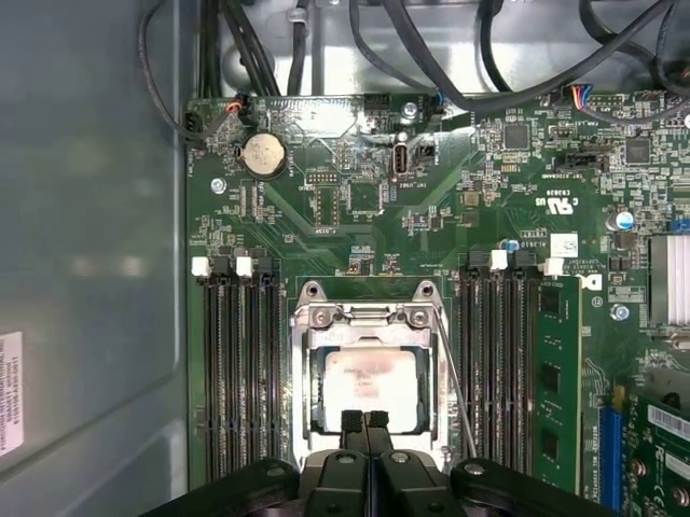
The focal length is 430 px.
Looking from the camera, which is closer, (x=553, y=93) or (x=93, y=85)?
(x=93, y=85)

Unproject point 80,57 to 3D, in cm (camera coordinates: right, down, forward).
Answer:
(-8.3, -6.6, 13.5)

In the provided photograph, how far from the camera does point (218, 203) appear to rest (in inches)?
8.32

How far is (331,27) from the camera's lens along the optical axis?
22.3 centimetres

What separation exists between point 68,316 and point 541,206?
0.657 ft

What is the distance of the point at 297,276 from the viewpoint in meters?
0.21

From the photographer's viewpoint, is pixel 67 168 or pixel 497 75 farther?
pixel 497 75

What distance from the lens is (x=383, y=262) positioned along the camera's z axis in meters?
0.21

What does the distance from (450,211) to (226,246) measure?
0.11 metres

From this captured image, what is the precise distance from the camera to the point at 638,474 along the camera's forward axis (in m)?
0.18

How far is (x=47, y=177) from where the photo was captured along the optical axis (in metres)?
0.12

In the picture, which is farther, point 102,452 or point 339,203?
point 339,203

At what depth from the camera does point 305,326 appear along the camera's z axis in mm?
207

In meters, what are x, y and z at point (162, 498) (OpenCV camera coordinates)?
(-0.084, 0.109, 0.196)

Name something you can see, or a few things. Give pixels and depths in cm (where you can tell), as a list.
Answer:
- cpu cover (367, 324): 20.2 cm
- thin wire lever (454, 375)
- green circuit board (356, 206): 20.9 cm

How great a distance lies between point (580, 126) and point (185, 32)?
201 mm

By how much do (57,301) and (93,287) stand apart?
17 millimetres

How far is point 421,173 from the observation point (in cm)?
20.8
